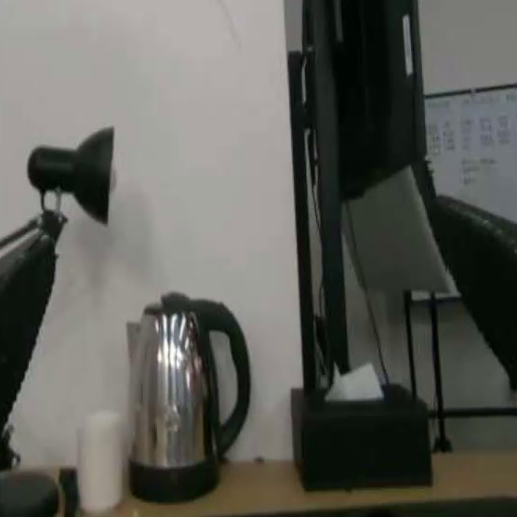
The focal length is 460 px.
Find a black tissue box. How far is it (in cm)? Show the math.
Pixel: (349, 444)
Edge pixels: (293, 441), (429, 434)
Size in pixels = √((429 − 293)² + (441 − 434)²) = 136 px
Physical size ≈ 20.9 cm
Distance = focal length × physical size ÷ size in pixels = 460 × 20.9 ÷ 136 = 70.7 cm
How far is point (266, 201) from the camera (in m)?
0.845
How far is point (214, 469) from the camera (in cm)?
72.4
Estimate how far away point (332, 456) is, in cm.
70.0
